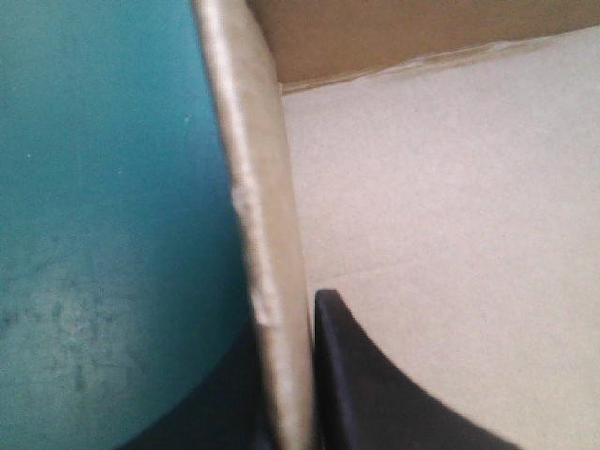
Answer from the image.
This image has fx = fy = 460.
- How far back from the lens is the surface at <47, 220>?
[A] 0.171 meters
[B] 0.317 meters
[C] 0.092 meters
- A
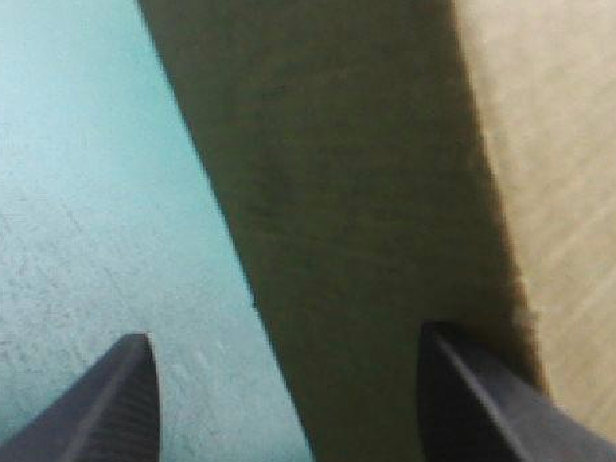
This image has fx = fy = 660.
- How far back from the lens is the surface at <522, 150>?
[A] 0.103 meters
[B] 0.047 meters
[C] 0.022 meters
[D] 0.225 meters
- A
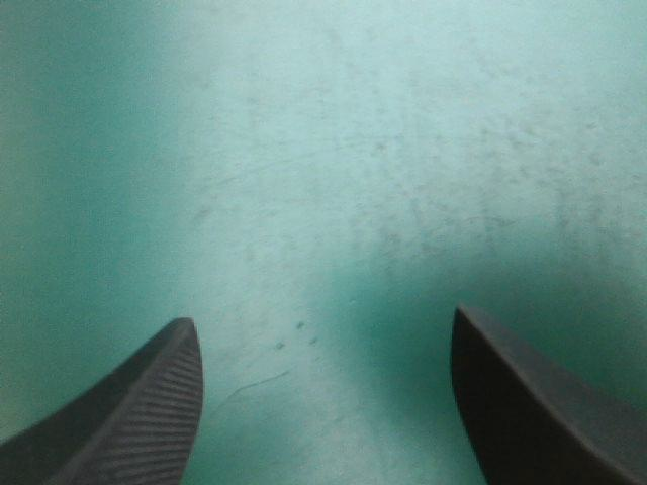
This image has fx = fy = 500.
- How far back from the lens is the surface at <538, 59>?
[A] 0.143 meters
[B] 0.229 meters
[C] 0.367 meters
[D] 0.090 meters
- C
